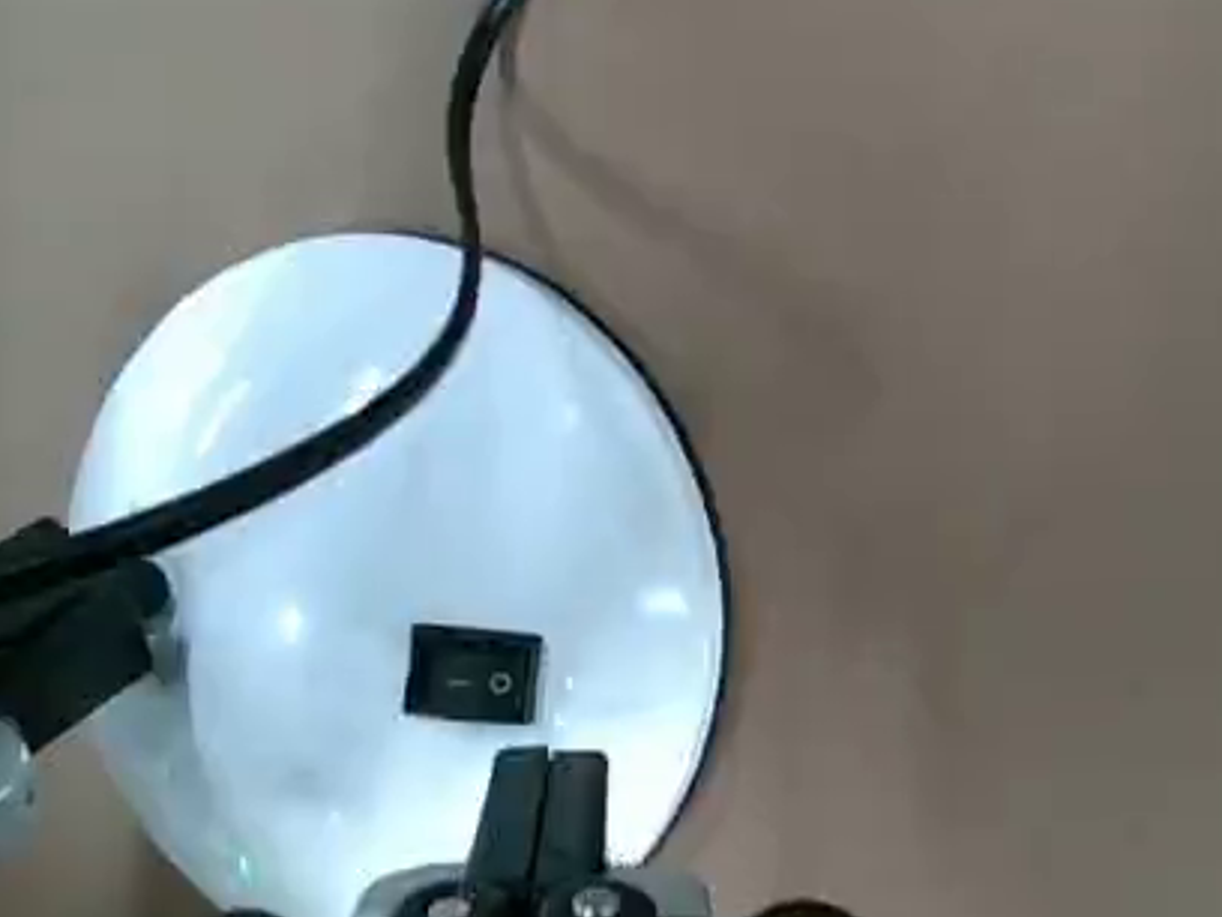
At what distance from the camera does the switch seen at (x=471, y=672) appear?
The depth is 0.203 m.
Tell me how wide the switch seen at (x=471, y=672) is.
0.016 m
